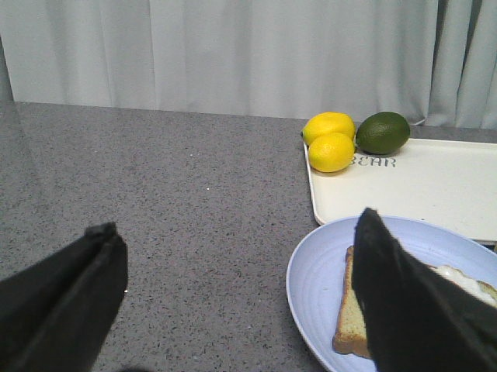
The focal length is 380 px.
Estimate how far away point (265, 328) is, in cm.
33.0
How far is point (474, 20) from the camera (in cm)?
65.9
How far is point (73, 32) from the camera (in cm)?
69.5
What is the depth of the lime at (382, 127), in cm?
60.1
